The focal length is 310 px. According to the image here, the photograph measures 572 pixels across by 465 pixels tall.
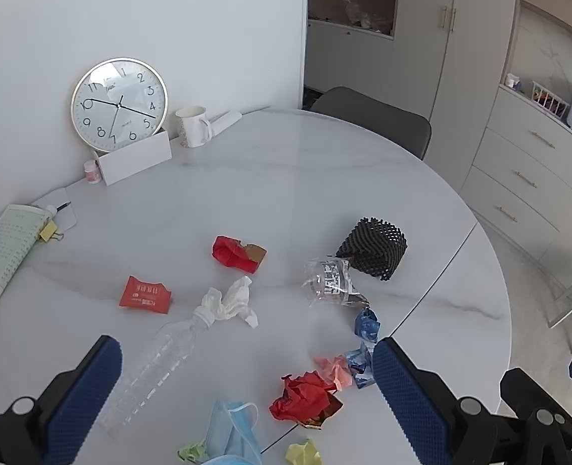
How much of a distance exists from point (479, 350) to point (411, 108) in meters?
1.96

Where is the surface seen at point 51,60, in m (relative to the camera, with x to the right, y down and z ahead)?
(-0.516, -0.421, 0.475)

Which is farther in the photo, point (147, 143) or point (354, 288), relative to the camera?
point (147, 143)

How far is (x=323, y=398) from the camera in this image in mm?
330

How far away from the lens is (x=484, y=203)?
1.86 m

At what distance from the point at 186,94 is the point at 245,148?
0.26 metres

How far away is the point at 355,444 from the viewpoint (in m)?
0.33

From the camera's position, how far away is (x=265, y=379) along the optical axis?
15.08 inches

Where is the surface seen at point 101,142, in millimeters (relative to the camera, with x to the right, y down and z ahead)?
(-458, -240, 660)

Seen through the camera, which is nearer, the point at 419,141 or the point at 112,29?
the point at 112,29

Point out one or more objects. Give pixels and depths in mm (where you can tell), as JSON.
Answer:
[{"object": "blue mask", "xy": [227, 459], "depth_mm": 261}, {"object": "white tissue", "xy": [230, 303], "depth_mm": 439}, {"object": "table", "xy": [352, 172], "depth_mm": 772}, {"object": "clear bottle", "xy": [157, 373]}]

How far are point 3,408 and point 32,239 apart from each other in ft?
1.21

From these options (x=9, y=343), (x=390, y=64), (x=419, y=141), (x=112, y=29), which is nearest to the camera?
(x=9, y=343)

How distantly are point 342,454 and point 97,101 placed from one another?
2.834ft

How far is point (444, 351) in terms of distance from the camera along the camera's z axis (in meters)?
0.43

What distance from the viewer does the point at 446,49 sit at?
153.4 centimetres

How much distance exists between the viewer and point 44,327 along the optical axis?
1.262 ft

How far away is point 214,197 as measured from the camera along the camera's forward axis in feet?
2.15
